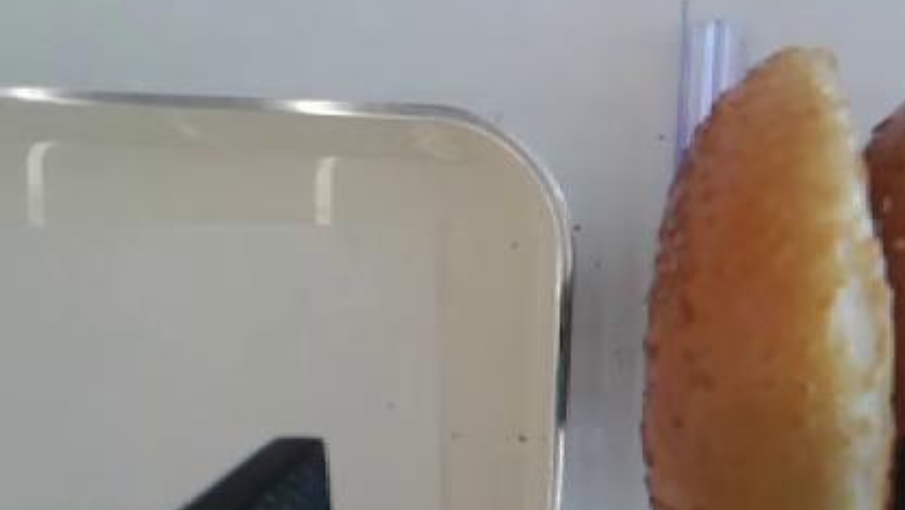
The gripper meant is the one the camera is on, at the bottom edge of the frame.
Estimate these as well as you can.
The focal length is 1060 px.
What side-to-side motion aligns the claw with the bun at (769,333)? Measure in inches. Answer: From here, 0.8 inches to the right.
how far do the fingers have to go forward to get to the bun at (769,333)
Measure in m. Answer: 0.014 meters ahead.
